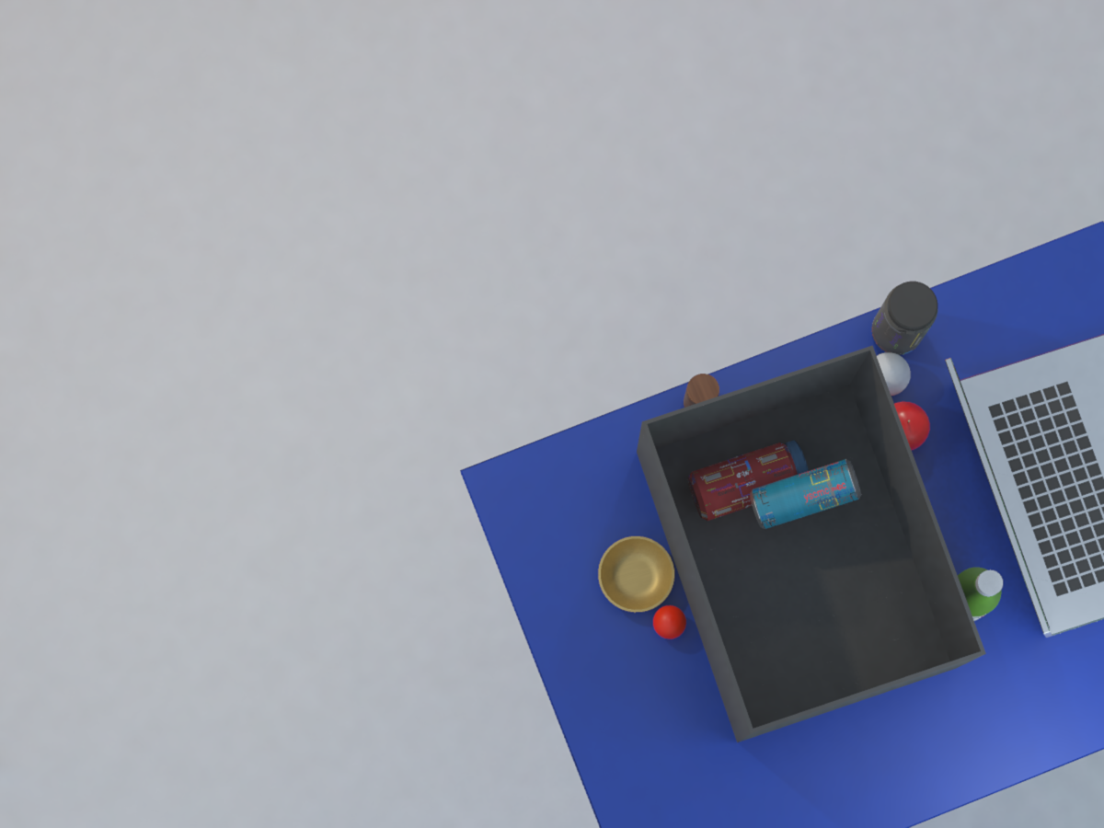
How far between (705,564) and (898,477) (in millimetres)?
279

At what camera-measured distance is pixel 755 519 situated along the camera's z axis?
312.1 centimetres

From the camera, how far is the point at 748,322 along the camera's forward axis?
13.338ft

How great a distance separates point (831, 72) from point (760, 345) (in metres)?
0.50

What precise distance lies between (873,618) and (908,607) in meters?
0.05

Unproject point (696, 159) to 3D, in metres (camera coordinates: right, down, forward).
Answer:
(0.250, -0.439, 4.119)

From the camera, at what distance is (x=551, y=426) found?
4034 mm

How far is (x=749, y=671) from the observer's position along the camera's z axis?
10.121ft

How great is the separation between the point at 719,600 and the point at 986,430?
41.7cm

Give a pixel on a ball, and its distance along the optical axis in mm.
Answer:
(669, 622), 3057 mm

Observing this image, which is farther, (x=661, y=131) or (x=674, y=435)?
(x=661, y=131)

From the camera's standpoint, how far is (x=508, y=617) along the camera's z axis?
3974 mm

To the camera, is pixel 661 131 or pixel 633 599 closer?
pixel 633 599

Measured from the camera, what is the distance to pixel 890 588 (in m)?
3.10

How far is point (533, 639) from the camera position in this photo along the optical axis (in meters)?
3.10

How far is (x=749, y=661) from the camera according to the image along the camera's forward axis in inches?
121.54

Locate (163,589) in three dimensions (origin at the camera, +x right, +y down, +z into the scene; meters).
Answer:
(-0.648, 0.292, 3.985)

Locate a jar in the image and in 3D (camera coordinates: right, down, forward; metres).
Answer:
[904,317], at (0.446, -0.121, 3.017)

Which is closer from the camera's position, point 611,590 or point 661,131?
point 611,590
